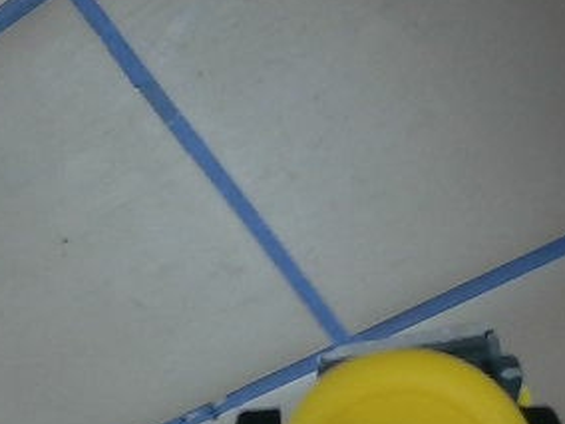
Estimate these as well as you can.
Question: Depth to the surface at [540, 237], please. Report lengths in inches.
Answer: 17.8

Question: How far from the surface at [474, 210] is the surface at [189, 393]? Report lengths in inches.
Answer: 7.8

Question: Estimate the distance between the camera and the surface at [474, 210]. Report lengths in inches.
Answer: 17.7

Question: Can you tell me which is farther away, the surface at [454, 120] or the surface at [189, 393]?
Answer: surface at [189, 393]

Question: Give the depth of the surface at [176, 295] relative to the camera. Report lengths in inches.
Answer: 19.8

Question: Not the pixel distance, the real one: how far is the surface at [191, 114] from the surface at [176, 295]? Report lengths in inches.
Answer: 4.3

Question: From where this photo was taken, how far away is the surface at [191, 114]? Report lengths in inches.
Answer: 17.5

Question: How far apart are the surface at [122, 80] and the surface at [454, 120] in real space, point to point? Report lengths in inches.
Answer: 6.2

